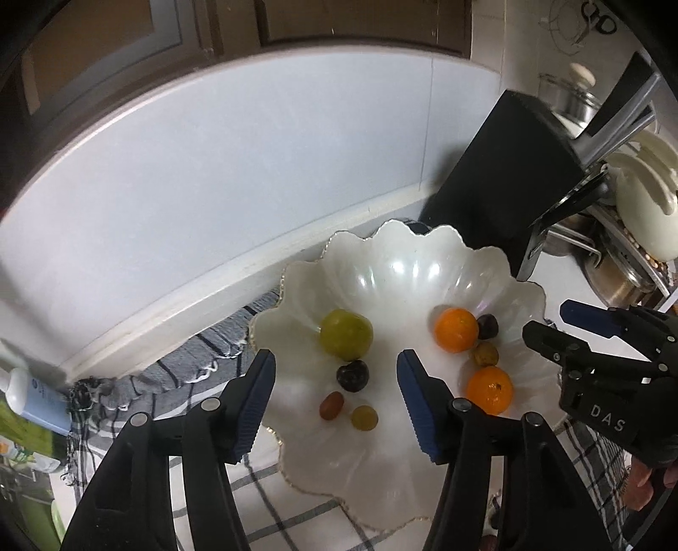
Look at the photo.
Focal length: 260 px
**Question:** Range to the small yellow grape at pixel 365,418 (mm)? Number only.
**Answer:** 196

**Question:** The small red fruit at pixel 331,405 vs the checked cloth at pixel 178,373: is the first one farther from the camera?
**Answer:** No

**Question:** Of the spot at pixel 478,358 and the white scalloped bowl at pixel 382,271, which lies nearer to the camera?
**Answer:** spot at pixel 478,358

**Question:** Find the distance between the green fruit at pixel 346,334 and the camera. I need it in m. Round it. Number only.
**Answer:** 0.22

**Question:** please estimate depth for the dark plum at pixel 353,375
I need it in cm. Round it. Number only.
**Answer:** 21

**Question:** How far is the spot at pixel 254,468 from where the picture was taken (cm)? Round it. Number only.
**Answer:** 19

